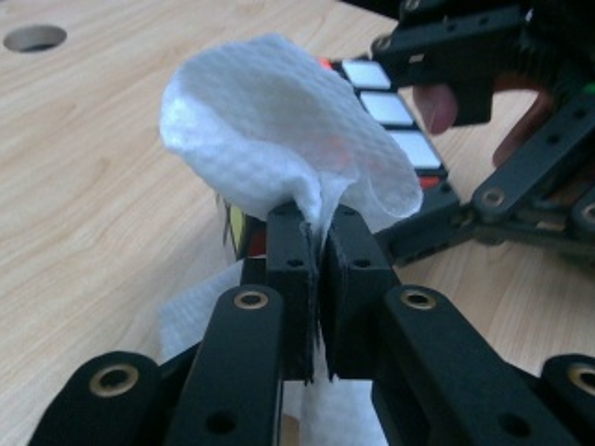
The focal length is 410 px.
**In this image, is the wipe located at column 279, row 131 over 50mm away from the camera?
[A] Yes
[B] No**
A

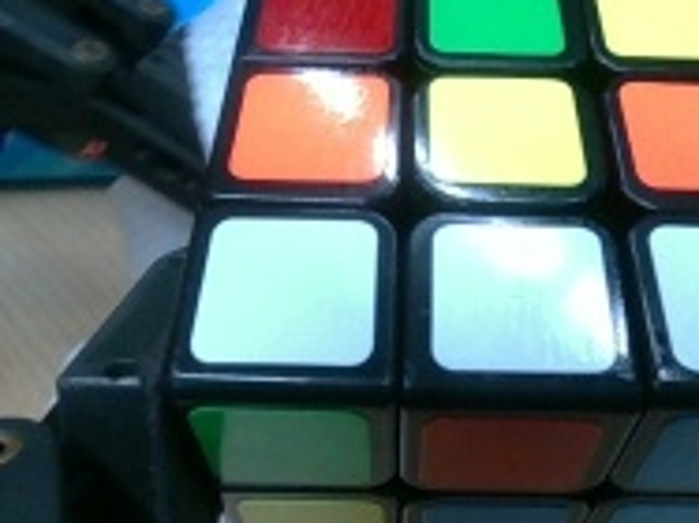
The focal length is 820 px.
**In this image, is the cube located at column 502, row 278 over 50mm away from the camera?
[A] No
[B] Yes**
B

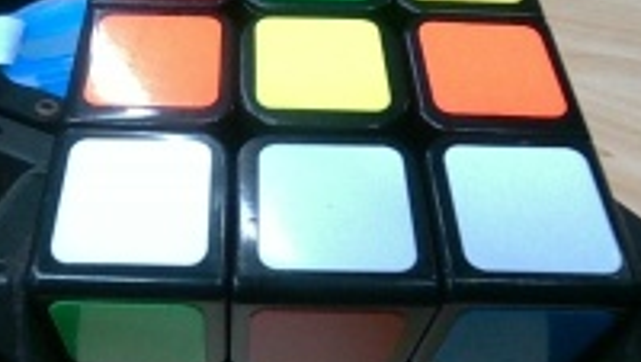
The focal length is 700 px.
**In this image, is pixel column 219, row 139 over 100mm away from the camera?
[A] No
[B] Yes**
A

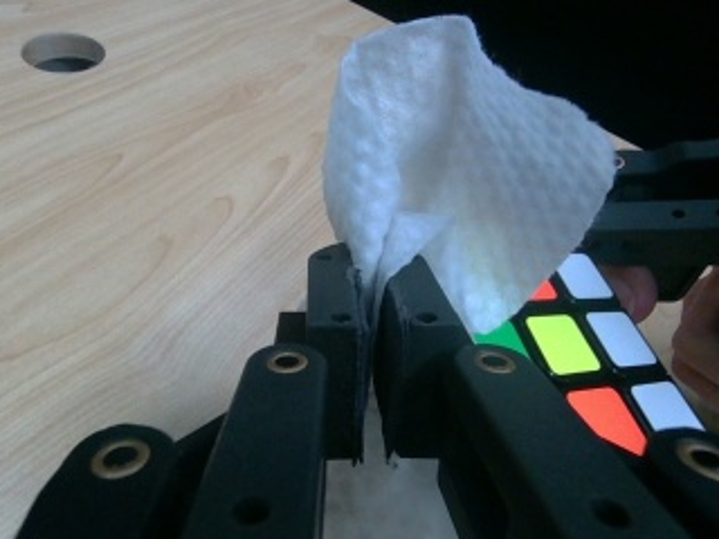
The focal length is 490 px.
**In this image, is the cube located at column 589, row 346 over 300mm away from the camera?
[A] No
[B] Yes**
A

